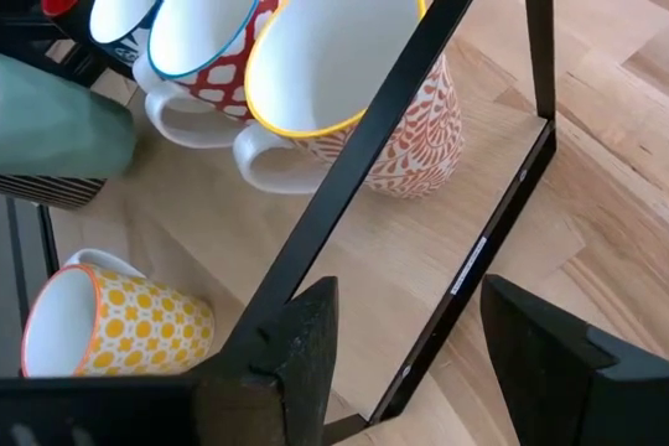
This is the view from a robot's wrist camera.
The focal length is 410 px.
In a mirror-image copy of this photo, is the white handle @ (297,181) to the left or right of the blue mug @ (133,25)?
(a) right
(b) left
b
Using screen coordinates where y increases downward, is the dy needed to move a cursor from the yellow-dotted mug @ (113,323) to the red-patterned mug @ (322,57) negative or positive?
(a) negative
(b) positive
a
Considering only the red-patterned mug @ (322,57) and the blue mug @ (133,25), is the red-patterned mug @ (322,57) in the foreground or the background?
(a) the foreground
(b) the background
a
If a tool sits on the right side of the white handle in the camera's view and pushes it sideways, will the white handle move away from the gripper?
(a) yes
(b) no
a
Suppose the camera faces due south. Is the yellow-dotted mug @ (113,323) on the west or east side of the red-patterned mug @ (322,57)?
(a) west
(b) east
b
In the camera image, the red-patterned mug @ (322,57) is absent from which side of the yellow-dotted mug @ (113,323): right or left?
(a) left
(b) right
a
